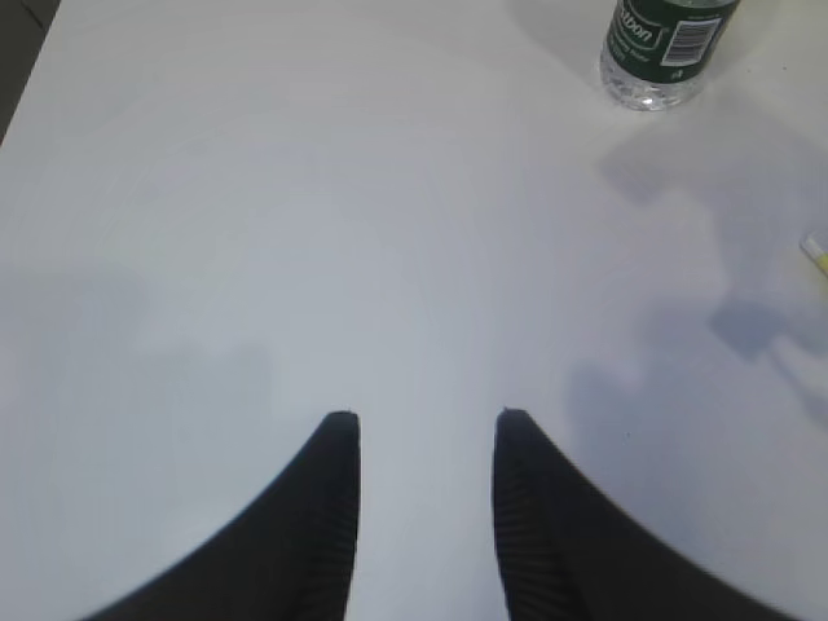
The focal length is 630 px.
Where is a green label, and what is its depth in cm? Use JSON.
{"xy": [663, 42], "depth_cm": 32.8}
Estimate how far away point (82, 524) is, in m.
0.302
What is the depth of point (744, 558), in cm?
28.5
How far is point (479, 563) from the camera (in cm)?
28.8
